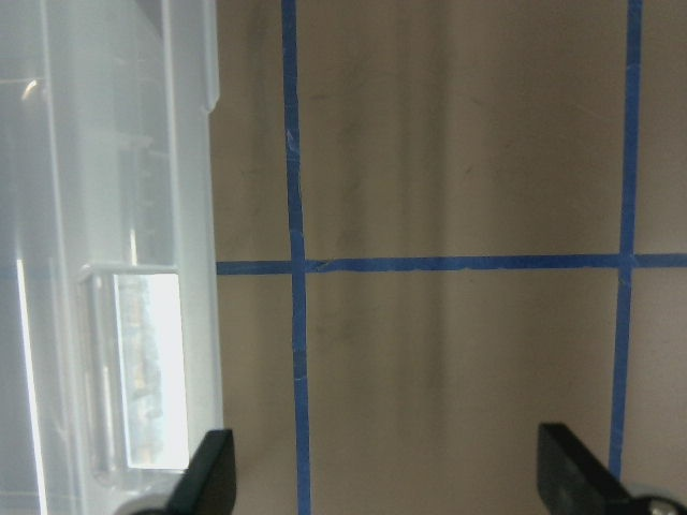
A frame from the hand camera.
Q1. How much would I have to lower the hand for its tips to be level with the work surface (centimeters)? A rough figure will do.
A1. about 21 centimetres

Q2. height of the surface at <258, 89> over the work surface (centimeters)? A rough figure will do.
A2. about 0 centimetres

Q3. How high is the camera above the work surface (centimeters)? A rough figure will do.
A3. about 36 centimetres

